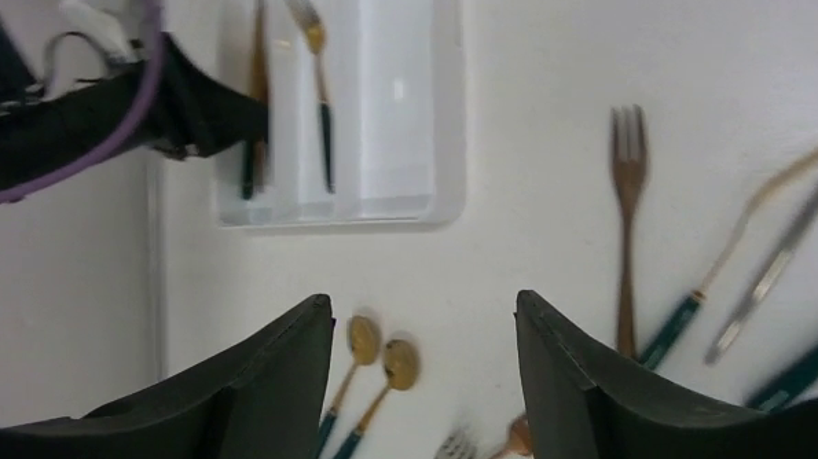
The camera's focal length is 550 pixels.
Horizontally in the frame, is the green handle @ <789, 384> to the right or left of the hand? right
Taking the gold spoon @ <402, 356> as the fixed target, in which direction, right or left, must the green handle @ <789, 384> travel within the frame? left
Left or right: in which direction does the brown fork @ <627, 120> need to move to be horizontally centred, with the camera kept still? left
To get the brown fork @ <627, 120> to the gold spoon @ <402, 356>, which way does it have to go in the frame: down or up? down
